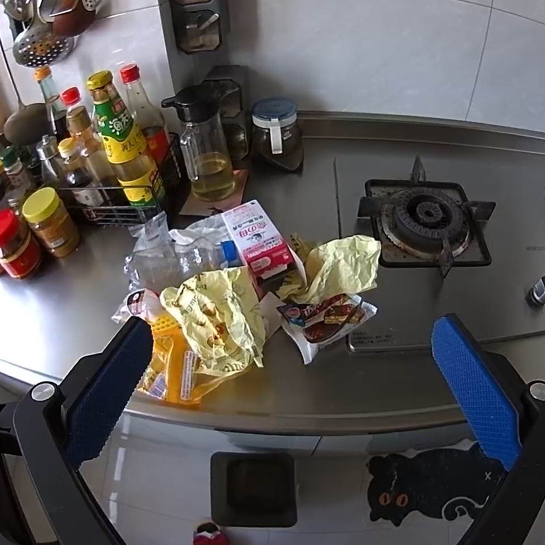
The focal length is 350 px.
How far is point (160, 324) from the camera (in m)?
0.394
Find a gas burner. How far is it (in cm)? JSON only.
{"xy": [423, 223], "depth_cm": 53.2}
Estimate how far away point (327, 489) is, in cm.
88.1
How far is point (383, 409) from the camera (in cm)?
36.0
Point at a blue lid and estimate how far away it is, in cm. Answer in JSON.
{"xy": [267, 109], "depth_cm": 63.1}
